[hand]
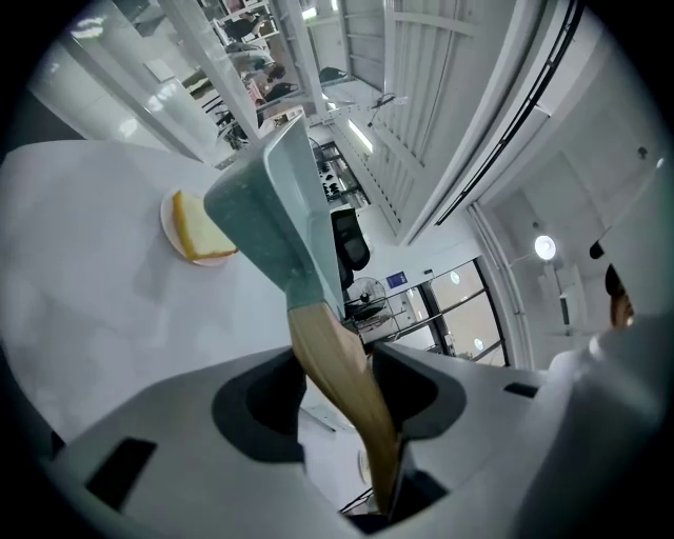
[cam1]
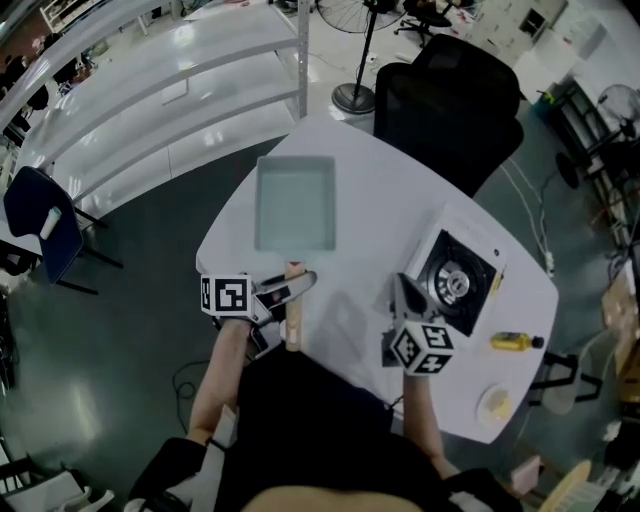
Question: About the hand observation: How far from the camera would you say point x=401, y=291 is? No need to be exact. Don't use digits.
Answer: Three hundred sixty centimetres

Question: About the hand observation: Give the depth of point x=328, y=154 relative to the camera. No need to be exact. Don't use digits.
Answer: Four hundred seventy-five centimetres

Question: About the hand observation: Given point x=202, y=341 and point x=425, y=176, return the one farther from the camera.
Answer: Point x=425, y=176

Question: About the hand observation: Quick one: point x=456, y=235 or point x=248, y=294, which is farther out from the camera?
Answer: Point x=456, y=235

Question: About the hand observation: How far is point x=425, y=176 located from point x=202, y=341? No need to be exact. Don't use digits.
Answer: Two hundred fifty-six centimetres

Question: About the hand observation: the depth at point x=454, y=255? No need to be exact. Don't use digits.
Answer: Three hundred fifty-eight centimetres

